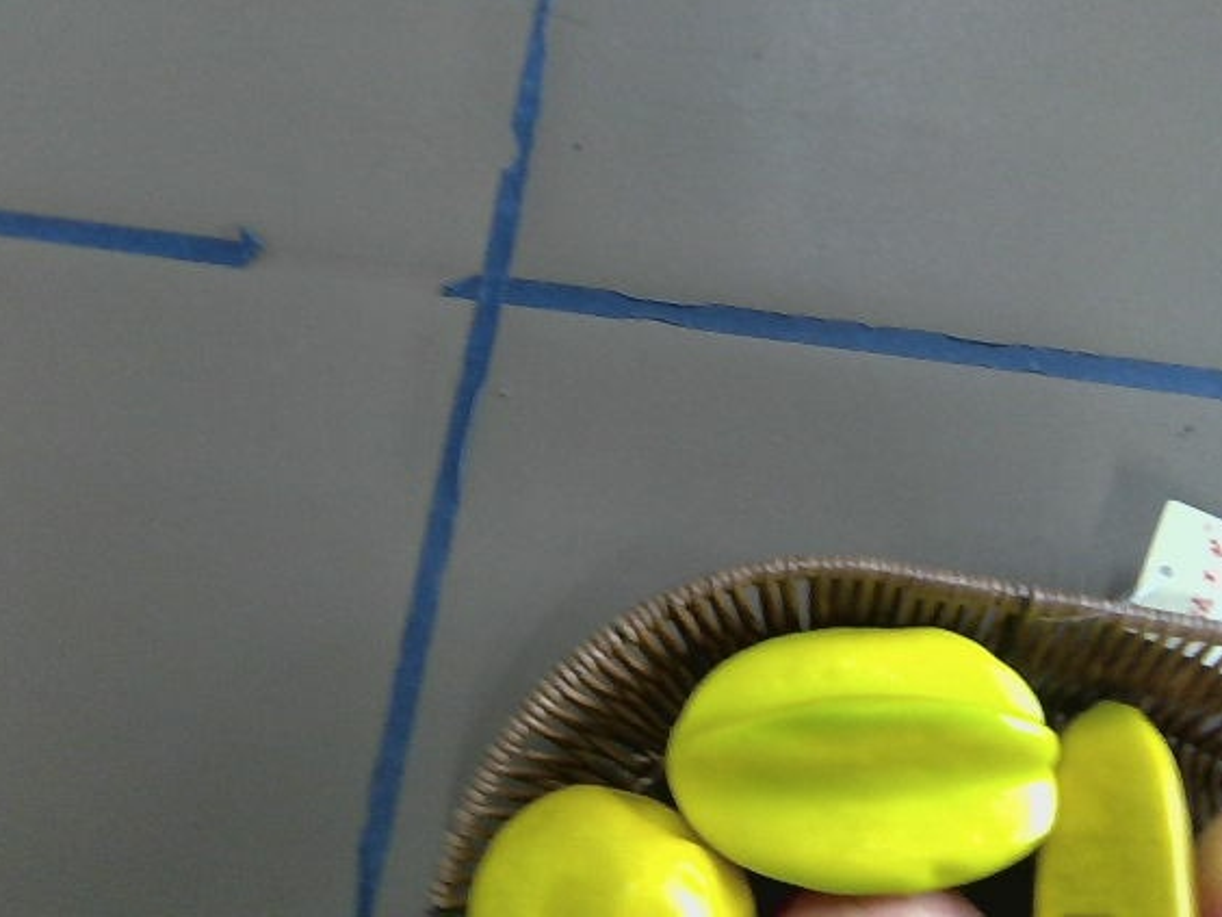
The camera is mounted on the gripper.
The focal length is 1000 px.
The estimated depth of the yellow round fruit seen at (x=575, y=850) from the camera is 251 mm.
